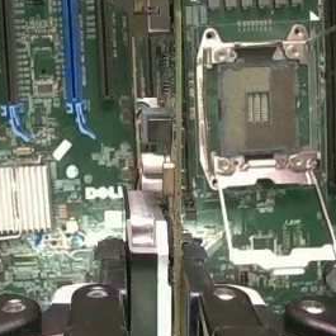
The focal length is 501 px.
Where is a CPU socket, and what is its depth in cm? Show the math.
Pixel: (256, 99)
Endpoints: (253, 41), (259, 179)
Span in pixels = sqrt((259 - 253)**2 + (179 - 41)**2) = 138 px
Real span ~ 8.7 cm
Distance = focal length * real span / span in pixels = 501 * 8.7 / 138 = 31.6 cm
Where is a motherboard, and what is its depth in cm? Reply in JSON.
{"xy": [36, 112], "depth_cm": 32.0}
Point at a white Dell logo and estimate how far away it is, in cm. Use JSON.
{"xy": [104, 197], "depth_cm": 32.3}
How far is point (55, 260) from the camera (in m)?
0.33
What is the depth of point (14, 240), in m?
0.33
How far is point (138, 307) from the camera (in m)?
0.13
